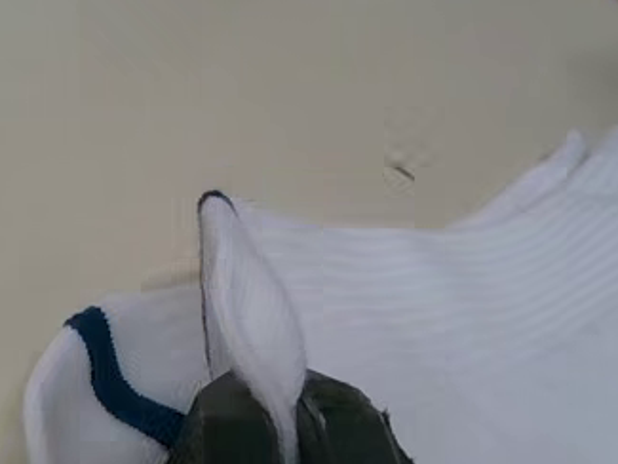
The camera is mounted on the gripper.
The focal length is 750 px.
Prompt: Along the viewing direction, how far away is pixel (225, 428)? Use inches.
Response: 2.8 inches

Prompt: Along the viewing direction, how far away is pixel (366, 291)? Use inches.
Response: 5.2 inches

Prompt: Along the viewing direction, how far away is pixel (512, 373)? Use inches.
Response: 5.4 inches

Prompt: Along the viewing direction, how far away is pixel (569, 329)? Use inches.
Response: 6.0 inches

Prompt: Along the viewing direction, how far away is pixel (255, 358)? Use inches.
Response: 3.7 inches

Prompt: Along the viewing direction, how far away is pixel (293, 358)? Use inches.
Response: 3.8 inches

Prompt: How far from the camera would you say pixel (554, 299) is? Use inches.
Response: 6.2 inches

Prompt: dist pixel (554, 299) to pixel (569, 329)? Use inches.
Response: 0.3 inches

